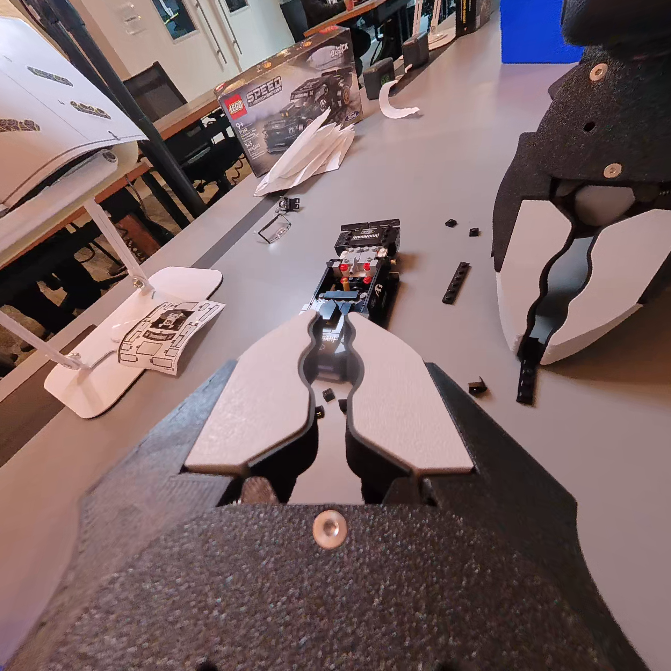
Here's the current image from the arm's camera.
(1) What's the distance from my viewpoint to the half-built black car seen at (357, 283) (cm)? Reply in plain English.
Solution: I'd estimate 26.6 cm.
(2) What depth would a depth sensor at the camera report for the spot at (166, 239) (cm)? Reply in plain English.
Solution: Roughly 179.8 cm from the viewpoint.
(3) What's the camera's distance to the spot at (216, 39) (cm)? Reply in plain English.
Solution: Roughly 404.1 cm from the viewpoint.
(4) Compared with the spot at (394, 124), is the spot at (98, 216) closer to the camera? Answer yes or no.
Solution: Yes.
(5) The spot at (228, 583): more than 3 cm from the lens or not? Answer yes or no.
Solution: Yes.
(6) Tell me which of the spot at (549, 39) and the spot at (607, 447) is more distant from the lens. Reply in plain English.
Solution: The spot at (549, 39) is further away.
